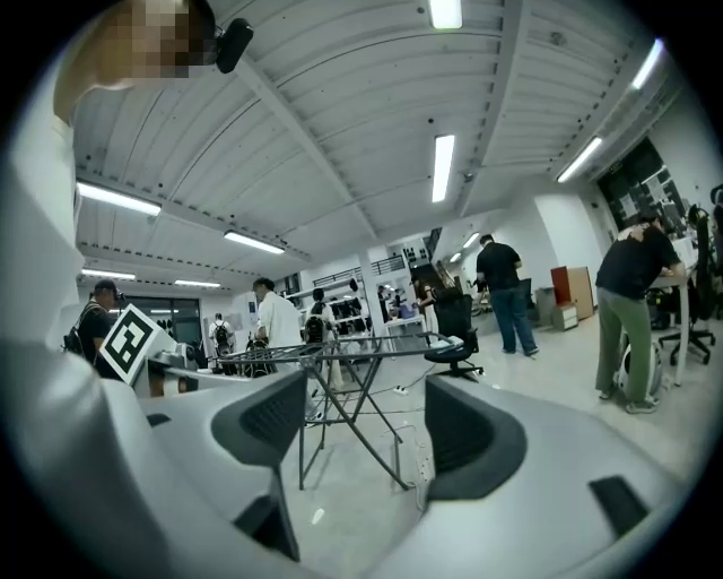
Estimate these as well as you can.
the point at (455,323) depth estimate	1.94 metres.
lens-to-point at (403,201) distance	2.95 metres.
which farther the point at (447,191) or the point at (456,369)	The point at (447,191).
sensor-to-point at (480,149) distance	1.64 metres.
estimated depth of the point at (469,189)	2.48 metres.
distance camera to the point at (382,327)	3.85 metres.
